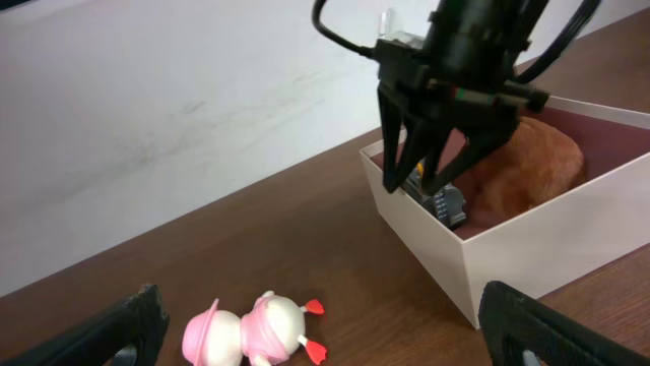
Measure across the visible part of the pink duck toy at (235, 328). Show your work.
Actual size ~ 10.2 cm
Opposite edges: (186, 328), (304, 328)
Size in the image = 304 - 186 = 118 px
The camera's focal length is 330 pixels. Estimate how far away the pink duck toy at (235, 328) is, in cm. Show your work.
Depth = focal length * actual size / size in the image = 330 * 10.2 / 118 = 28.5 cm
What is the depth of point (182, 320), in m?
0.374
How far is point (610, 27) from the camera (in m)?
0.699
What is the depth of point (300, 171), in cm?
60.9
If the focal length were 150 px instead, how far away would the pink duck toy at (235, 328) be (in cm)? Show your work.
Depth = focal length * actual size / size in the image = 150 * 10.2 / 118 = 13.0 cm
